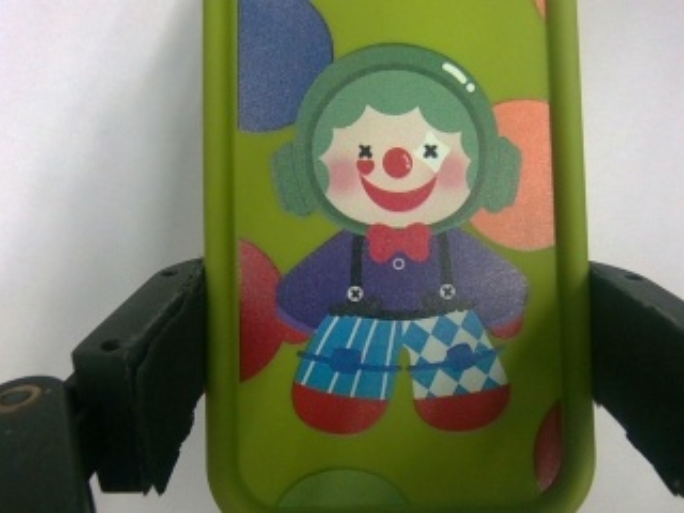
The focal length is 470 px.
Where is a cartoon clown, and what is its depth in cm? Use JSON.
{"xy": [405, 296], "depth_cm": 8.3}
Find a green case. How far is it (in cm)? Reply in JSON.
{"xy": [398, 263], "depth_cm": 8.3}
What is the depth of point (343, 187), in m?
0.084
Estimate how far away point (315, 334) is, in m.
0.083
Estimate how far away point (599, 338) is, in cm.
8.3
